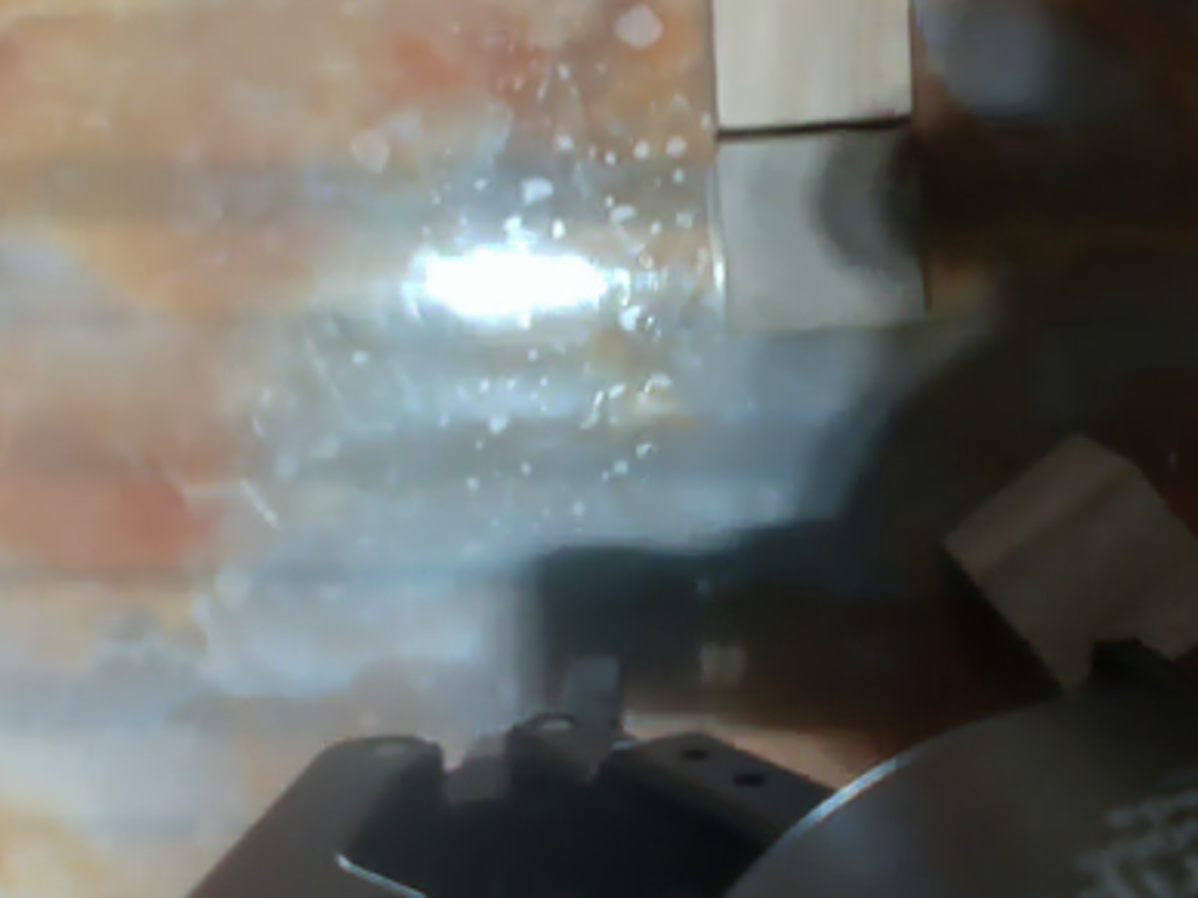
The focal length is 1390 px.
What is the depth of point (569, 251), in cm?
24.2
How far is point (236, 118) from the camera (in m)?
0.242
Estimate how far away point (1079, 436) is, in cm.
23.9
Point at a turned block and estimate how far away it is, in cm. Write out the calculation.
Pixel: (1091, 553)
Endpoints: (1019, 637), (1169, 508)
Size in the image = √((1169 - 1019)² + (637 - 508)²) = 198 px
Actual size ≈ 3.0 cm
Depth = focal length × actual size / size in the image = 1390 × 3.0 / 198 = 21.1 cm
